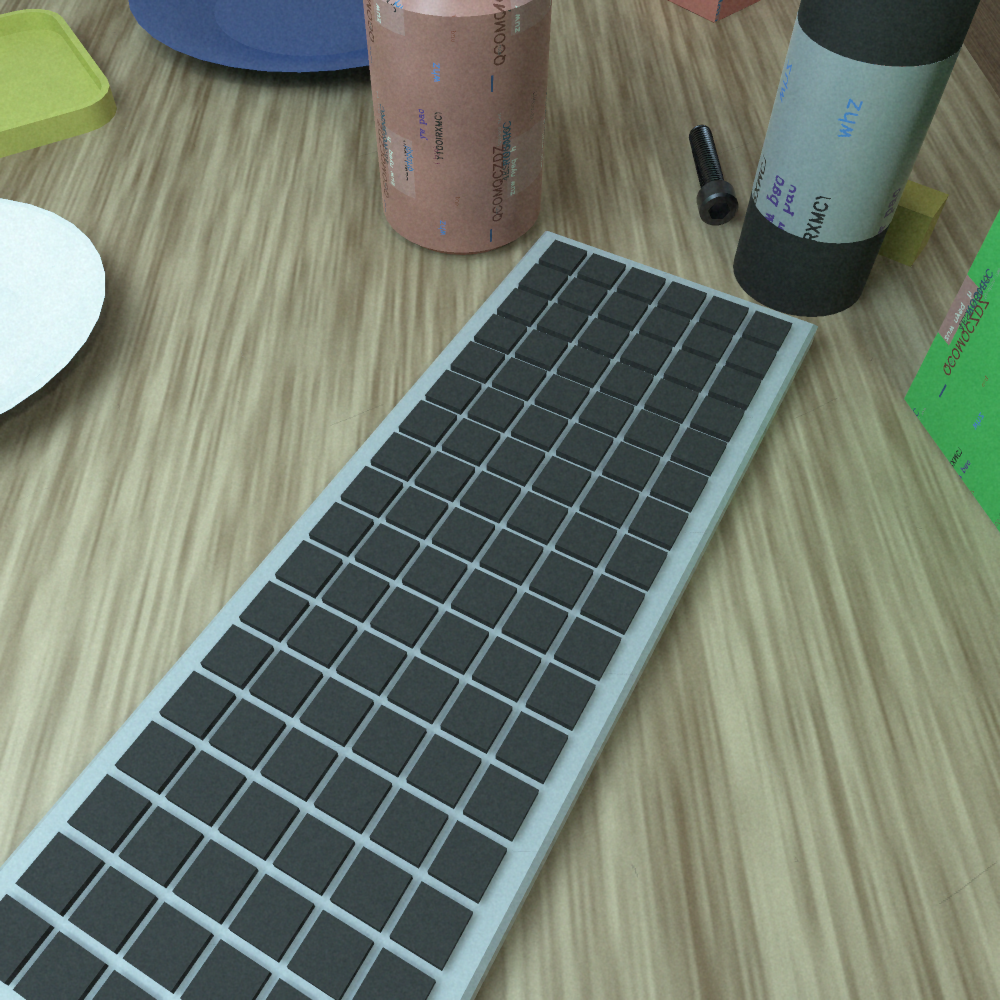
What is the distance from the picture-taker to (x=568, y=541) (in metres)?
0.33

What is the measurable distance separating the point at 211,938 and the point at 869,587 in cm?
24.0

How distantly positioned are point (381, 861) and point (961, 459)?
261 millimetres

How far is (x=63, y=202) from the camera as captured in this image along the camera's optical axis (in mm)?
468

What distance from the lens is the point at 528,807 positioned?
270 millimetres

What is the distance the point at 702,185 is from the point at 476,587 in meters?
0.26

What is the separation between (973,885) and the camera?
0.904 ft

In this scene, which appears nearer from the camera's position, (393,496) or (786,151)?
(393,496)

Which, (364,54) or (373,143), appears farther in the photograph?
(364,54)

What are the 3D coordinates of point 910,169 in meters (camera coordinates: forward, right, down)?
(0.378, 0.163, -0.131)

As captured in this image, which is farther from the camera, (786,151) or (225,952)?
(786,151)

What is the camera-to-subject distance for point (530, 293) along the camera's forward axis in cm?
40.5

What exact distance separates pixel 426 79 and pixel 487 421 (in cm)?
13.9

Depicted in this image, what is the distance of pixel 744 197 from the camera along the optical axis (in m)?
0.48

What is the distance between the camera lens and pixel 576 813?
287mm

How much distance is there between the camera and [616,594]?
0.31 metres

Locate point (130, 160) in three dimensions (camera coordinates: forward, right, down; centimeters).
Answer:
(49.0, -19.0, -17.5)
